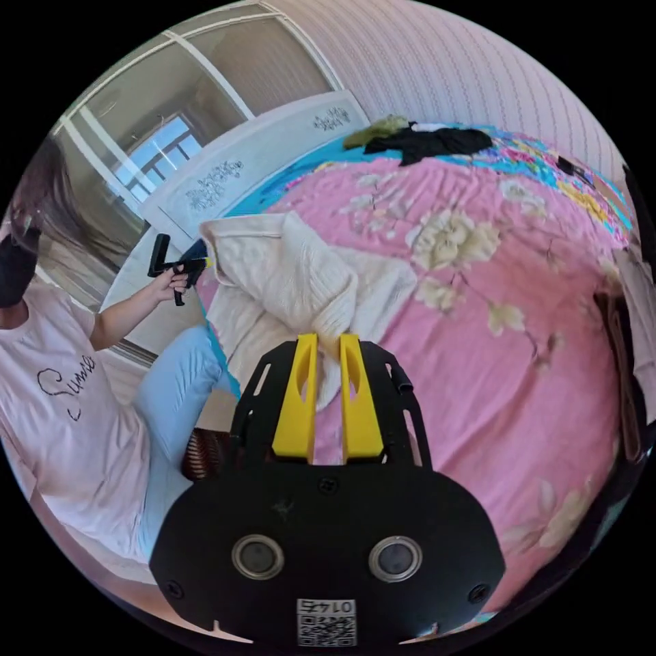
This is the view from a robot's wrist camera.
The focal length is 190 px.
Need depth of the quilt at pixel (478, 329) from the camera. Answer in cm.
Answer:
22
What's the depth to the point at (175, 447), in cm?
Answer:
41
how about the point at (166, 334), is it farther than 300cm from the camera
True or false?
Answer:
False.
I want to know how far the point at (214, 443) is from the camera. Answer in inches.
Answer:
22
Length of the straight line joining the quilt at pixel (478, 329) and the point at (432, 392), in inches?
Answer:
4
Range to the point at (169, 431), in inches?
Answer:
16
